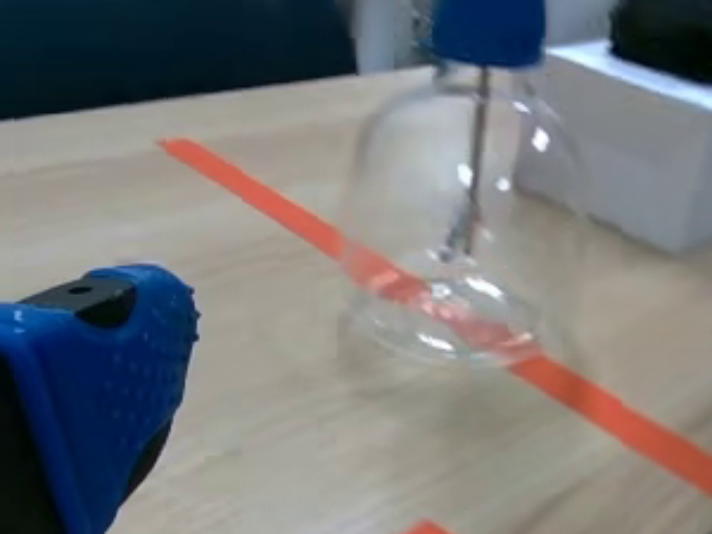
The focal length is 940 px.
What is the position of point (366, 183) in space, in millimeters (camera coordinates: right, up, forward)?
(5, 29, 339)

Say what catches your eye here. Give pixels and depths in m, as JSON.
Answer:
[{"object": "flask", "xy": [459, 210], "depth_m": 0.319}]

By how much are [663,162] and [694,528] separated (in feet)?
0.73

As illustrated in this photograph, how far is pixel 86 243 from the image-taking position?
16.55 inches

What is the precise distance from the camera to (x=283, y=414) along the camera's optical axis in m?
0.32

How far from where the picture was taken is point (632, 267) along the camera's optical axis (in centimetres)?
44.1

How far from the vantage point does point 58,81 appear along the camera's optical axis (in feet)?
2.12

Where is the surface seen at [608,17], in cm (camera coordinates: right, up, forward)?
(70.2, 69.2, 255.8)

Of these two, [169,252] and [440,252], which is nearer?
[440,252]

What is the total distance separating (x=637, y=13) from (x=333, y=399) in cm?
227.7

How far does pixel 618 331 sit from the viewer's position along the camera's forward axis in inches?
15.12

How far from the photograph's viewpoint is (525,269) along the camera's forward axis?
0.33 metres

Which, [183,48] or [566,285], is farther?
[183,48]

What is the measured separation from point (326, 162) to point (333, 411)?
23.9cm

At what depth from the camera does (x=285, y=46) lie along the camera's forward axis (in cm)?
73.8

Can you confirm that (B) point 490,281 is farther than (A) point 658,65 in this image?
No

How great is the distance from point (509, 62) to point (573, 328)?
0.12 meters

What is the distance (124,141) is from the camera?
21.06 inches
